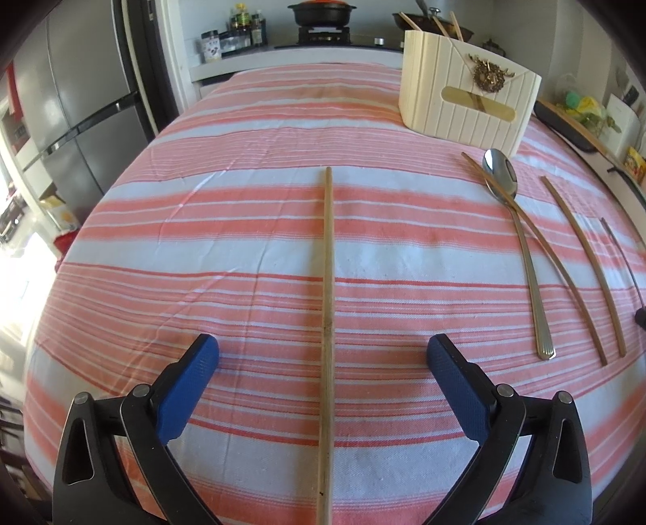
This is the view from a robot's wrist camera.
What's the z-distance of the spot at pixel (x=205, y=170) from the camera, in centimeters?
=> around 19.8 cm
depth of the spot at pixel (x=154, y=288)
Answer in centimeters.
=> around 12.7 cm
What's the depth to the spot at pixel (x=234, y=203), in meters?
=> around 0.167 m
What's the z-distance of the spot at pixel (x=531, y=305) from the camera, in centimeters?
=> around 11.5 cm
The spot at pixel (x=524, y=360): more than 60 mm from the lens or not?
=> yep
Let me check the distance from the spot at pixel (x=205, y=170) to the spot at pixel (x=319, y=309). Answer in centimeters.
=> around 17.0 cm
